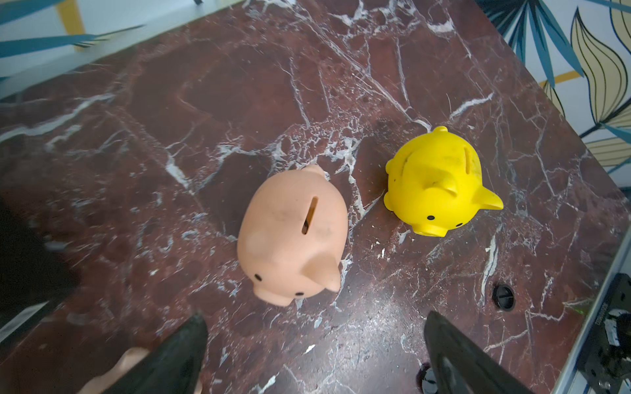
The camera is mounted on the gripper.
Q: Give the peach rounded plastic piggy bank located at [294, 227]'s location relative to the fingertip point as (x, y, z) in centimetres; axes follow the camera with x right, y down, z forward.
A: (-1.6, -2.7, 8.5)
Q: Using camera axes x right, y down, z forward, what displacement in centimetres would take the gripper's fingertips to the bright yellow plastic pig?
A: (12.9, -5.2, 13.6)
